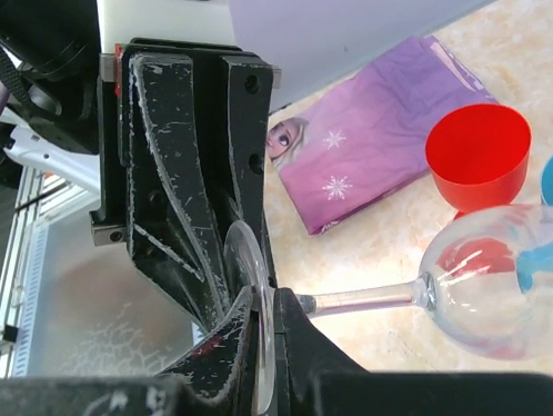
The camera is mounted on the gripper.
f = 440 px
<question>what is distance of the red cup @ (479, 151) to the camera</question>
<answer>about 410 mm</answer>
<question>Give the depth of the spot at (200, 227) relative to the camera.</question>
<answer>about 171 mm</answer>
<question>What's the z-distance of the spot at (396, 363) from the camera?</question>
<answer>about 463 mm</answer>
